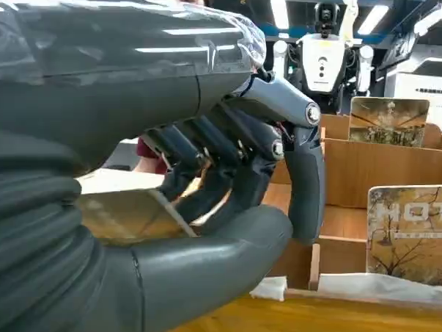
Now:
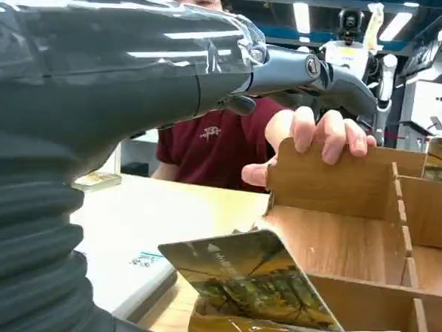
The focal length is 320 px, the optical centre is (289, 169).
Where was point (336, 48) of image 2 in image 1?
[313, 41]
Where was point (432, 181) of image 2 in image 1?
[356, 141]
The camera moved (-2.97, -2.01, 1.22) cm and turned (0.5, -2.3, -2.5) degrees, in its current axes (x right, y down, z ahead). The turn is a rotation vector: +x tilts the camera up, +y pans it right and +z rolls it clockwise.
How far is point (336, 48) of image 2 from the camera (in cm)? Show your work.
In image 1: (313, 41)
Lens distortion: small
Without the rotation = (313, 41) rotated by (-0.5, 2.3, 2.5) degrees = (331, 45)
Parallax in x = 331 - 336 = -5 px, too small to triangulate
Depth ≈ 209.1 cm
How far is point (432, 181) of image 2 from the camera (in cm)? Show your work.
In image 1: (356, 141)
Lens distortion: small
Without the rotation = (356, 141) rotated by (-0.5, 2.3, 2.5) degrees = (371, 147)
Parallax in x = 371 - 432 = -61 px
Pixels from centre = 371 - 289 = 82 px
Depth = (focal length * move right - pixels from centre * move ahead) / parallax = (320 * (-2.97) - 82 * 1.22) / (-61) = (-950.4 - 100.04) / (-61) = -1050.44 / (-61) = 17.2 cm
